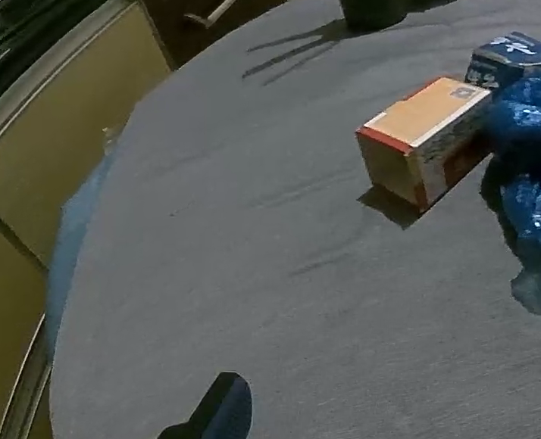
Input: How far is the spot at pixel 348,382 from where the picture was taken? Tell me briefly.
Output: The camera is 223mm from the spot at pixel 348,382.
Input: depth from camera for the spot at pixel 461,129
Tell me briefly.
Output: Its depth is about 266mm.
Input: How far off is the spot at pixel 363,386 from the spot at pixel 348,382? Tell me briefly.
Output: My estimate is 8mm.
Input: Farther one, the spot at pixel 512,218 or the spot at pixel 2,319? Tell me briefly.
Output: Farther: the spot at pixel 2,319
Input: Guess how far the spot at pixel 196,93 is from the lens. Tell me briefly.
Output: 539mm, roughly.
